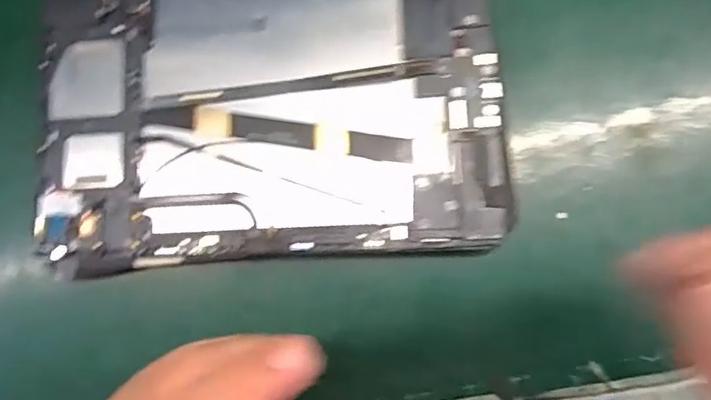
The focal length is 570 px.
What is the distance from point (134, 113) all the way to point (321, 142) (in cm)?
10.3

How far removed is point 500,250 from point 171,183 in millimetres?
178

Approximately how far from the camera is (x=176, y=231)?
294mm

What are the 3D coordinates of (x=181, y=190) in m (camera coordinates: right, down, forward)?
(-0.091, -0.005, 0.294)

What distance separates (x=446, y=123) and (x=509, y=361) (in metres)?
0.13

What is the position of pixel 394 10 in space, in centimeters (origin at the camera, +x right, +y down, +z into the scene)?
(2.0, -9.7, 29.0)

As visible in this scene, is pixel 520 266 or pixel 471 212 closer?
pixel 471 212

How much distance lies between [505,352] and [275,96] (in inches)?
7.02

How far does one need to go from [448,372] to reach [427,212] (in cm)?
9.0

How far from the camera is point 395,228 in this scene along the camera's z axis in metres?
0.28

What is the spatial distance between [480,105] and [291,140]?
96 millimetres

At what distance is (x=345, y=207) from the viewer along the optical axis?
286 millimetres

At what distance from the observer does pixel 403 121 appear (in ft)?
0.94

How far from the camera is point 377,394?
1.012ft

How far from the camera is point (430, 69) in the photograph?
282 mm

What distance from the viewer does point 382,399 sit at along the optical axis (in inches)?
12.03

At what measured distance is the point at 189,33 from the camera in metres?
0.30

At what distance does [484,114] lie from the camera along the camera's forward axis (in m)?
0.28

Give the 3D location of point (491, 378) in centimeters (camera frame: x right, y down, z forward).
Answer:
(6.9, 9.1, 29.8)
